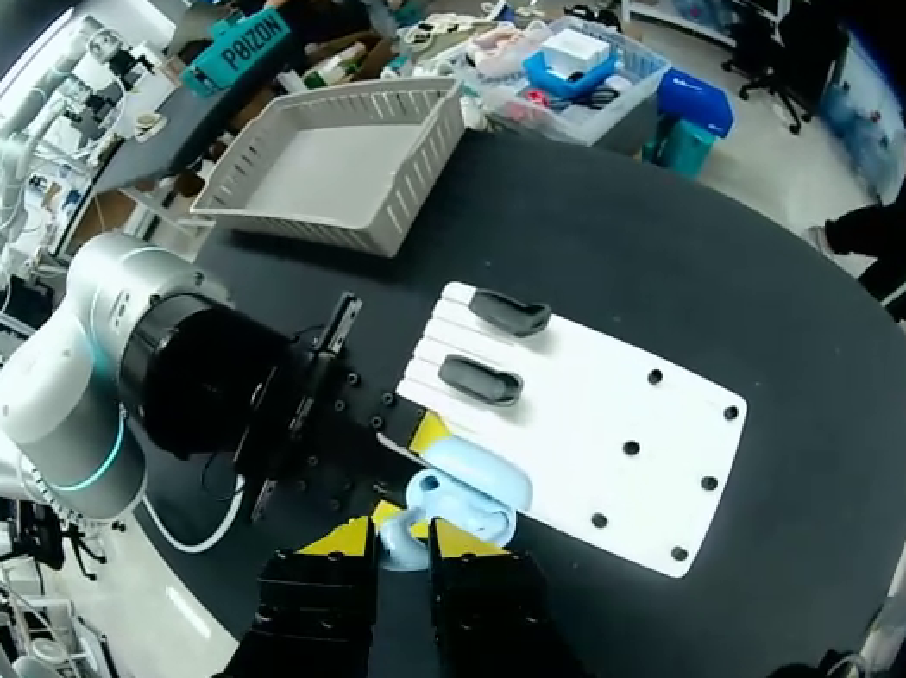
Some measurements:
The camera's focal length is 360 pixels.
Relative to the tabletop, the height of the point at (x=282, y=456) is 154 mm.
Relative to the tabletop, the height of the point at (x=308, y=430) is 152 mm.
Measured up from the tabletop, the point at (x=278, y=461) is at 155 mm.
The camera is 301 mm above the tabletop.
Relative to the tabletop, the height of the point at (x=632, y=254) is 0 mm.
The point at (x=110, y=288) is 217 mm above the tabletop.
